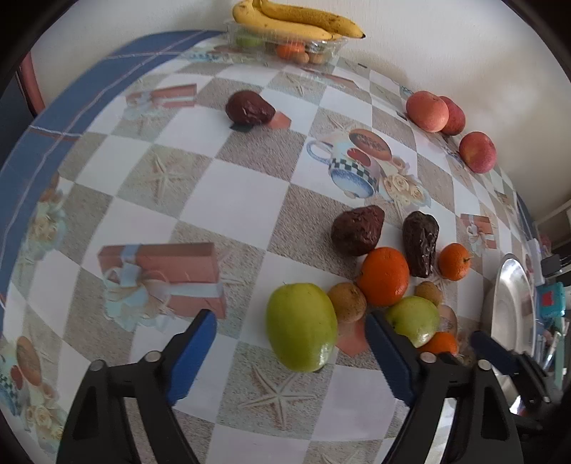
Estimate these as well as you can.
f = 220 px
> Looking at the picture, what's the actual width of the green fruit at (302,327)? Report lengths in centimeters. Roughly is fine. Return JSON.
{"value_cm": 4}
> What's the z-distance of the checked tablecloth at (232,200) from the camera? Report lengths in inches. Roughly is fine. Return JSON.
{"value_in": 6}
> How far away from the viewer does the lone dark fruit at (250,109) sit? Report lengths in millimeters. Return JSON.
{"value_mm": 156}
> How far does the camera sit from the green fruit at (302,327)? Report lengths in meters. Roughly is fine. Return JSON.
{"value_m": 0.10}
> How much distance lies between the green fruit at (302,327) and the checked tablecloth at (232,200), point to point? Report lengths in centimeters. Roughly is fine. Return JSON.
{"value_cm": 10}
